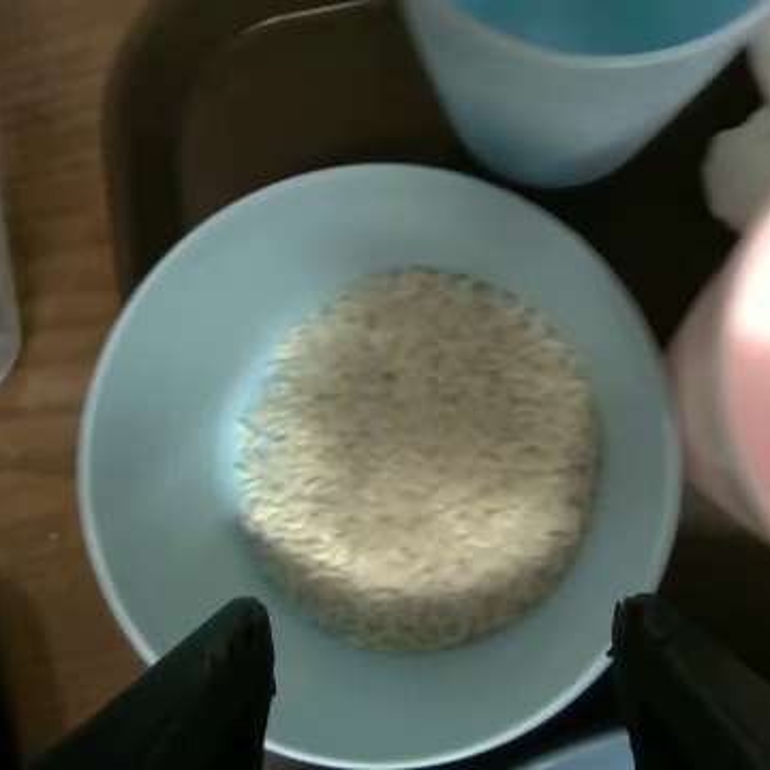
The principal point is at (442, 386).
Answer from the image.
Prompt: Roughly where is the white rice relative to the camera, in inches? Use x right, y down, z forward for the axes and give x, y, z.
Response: (-0.3, 0.6, 6.9)

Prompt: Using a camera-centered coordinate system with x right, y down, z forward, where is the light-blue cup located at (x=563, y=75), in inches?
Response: (0.8, -2.0, 4.4)

